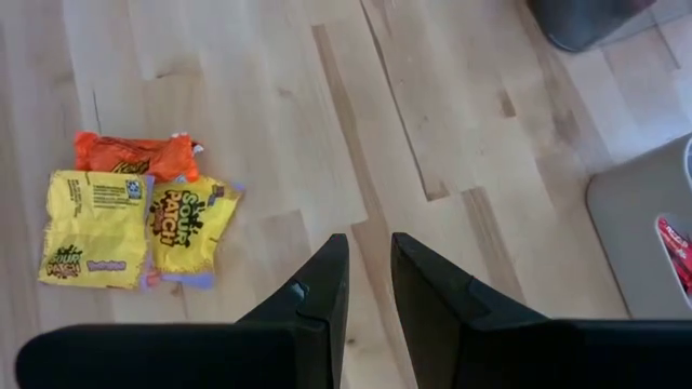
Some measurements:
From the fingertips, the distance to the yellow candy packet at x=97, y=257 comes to 20 cm.
